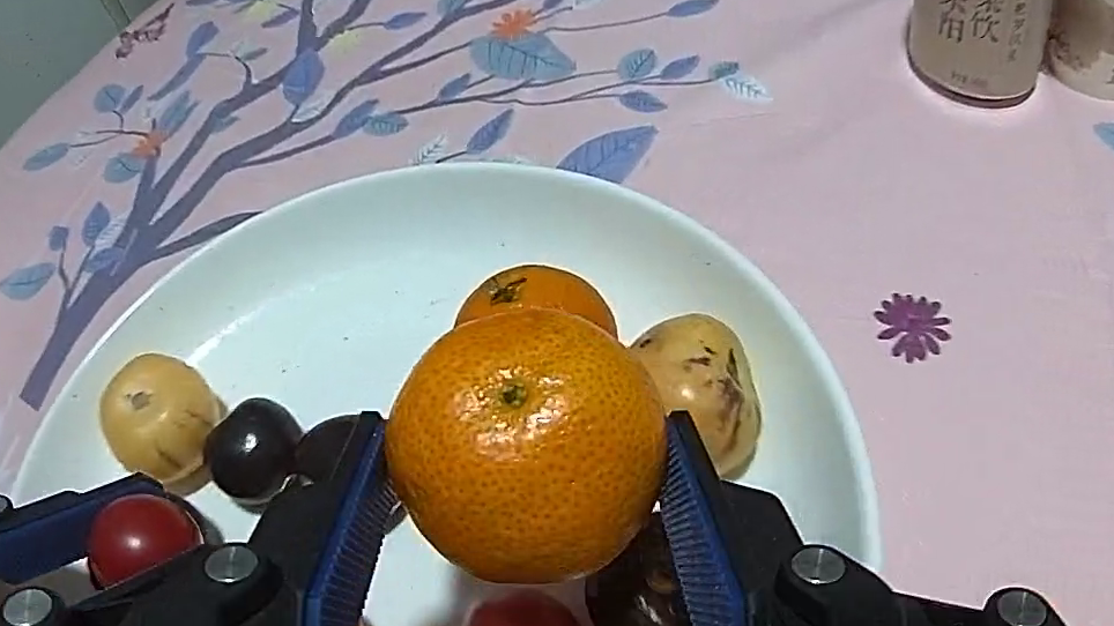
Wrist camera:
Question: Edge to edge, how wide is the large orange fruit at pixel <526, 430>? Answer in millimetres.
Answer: Approximately 44 mm

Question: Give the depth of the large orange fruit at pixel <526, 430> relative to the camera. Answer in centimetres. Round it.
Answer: Approximately 10 cm

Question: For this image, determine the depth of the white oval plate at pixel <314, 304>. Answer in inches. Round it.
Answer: Approximately 10 in

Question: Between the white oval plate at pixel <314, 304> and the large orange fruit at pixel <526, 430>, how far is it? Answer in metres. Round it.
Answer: Approximately 0.17 m

